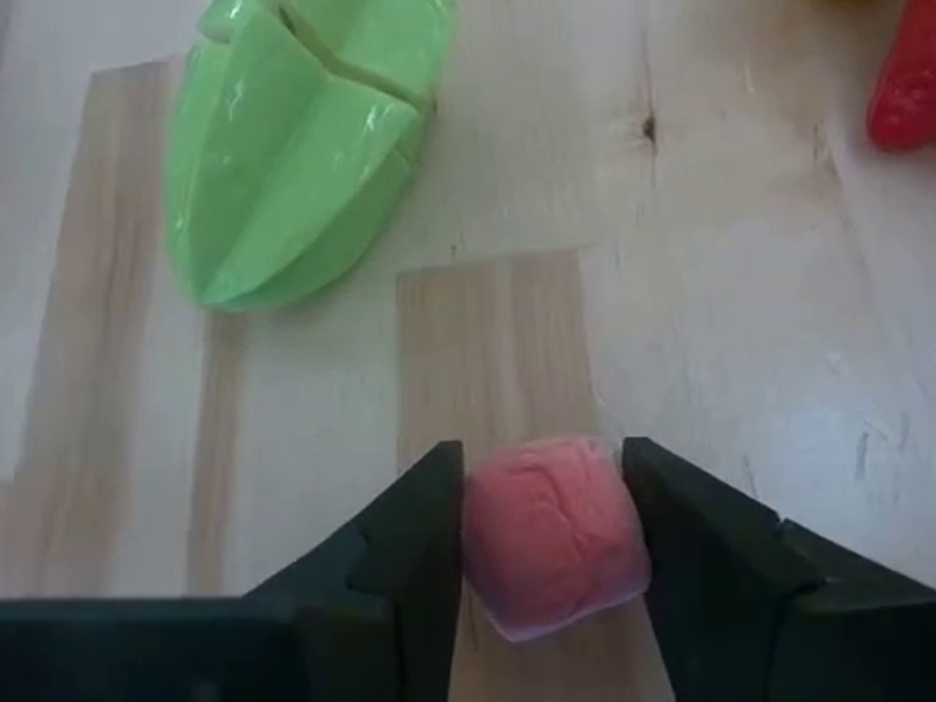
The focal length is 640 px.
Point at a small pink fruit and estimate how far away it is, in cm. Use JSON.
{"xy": [552, 527], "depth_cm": 8.8}
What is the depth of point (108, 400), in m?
0.14
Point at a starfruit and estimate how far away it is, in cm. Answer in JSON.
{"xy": [297, 145], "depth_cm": 11.2}
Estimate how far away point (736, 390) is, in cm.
11.4
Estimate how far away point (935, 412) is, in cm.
10.6
